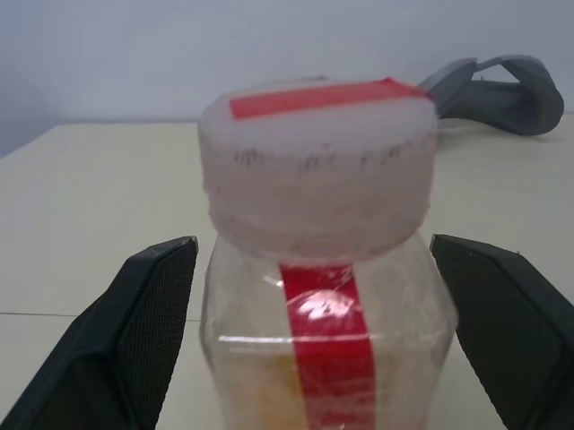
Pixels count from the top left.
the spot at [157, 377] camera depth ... 2.7 inches
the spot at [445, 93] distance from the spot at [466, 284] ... 13.3 inches
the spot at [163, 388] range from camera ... 2.9 inches
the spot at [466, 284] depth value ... 3.2 inches
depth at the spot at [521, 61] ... 14.8 inches
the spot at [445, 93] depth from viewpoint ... 14.3 inches
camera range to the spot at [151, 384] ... 2.6 inches
